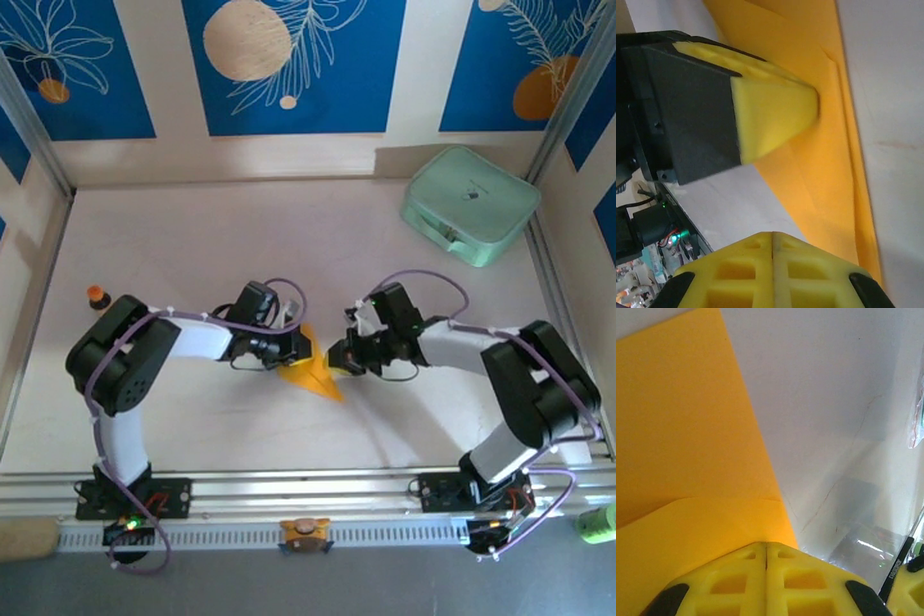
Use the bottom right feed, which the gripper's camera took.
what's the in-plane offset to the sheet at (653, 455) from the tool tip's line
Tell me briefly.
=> I'd say 25 mm to the left and 49 mm up.
